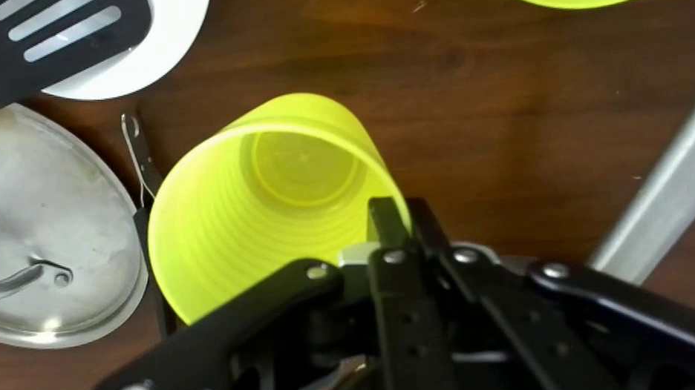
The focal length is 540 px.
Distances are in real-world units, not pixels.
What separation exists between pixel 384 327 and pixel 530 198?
0.784ft

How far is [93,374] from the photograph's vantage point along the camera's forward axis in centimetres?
40.2

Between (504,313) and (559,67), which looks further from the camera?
(559,67)

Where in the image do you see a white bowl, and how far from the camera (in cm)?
(180, 12), 24.2 cm

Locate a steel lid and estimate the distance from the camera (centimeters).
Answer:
(8, 227), 32.0 centimeters

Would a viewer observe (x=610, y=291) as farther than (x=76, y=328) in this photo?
No

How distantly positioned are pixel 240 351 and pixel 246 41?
0.681 ft

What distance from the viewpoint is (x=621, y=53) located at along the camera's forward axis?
0.897ft

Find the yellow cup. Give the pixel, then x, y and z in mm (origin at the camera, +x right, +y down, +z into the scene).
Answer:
(269,220), at (-32, 10, 222)

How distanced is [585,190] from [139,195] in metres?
0.25

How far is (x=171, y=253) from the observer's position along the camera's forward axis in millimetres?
173

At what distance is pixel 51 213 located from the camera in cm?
31.7

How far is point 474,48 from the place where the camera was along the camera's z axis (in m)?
0.27

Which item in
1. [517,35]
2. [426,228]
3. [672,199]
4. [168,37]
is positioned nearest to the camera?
[426,228]

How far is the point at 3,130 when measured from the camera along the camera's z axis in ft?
0.96

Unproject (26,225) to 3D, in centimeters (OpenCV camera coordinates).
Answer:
(-19.7, 1.9, 32.0)

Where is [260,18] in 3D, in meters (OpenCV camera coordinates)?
(-0.044, -0.088, 0.266)

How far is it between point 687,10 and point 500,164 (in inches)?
4.31

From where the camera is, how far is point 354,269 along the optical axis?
0.13m

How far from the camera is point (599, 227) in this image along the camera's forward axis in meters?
0.32
